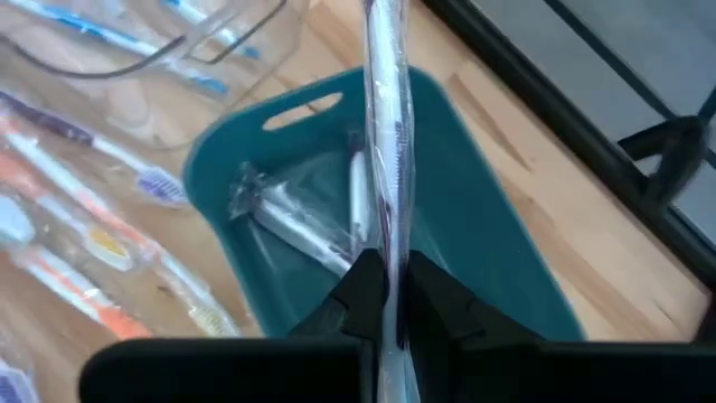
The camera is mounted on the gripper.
i need the depth for the teal tray at (492, 258)
Roughly is fine. Around 226 mm.
Tell me the distance between the point at (398, 178) and the teal tray at (492, 258). Roughly is fine. It's about 151 mm.
How far back from the lens is the point at (357, 146)? Roughly is fine. Estimated at 249 mm.
Which one's further back, the point at (670, 244) or the point at (263, 58)? My answer is the point at (670, 244).
Please tell me the depth of the point at (457, 336) as seen from the camera. Roughly is fine. About 60 mm from the camera.
